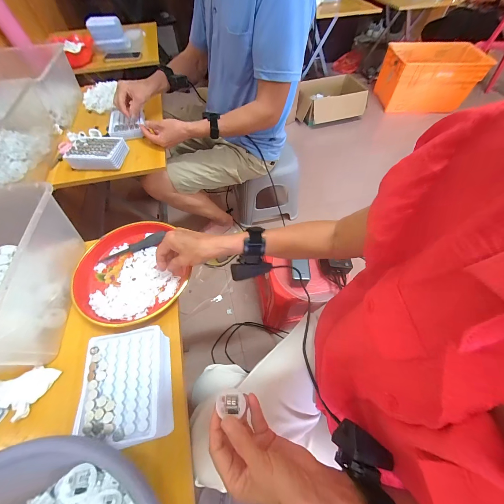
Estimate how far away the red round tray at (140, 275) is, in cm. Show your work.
Opposite edges: (73, 275), (190, 274)
Physical size ≈ 23.1 cm
Apparent size = √((190 − 73)² + (275 − 274)²) = 117 px
Focal length ≈ 220 px
Distance from the camera = focal length × physical size ÷ apparent size = 220 × 23.1 ÷ 117 = 43.4 cm
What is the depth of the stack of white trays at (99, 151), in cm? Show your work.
Opposite edges: (63, 155), (127, 155)
Physical size ≈ 17.9 cm
Apparent size = 127 − 63 = 64 px
Distance from the camera = focal length × physical size ÷ apparent size = 220 × 17.9 ÷ 64 = 61.5 cm
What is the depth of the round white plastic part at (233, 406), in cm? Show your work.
Opposite edges: (215, 406), (247, 406)
Physical size ≈ 3.6 cm
Apparent size = 247 − 215 = 32 px
Distance from the camera = focal length × physical size ÷ apparent size = 220 × 3.6 ÷ 32 = 24.8 cm
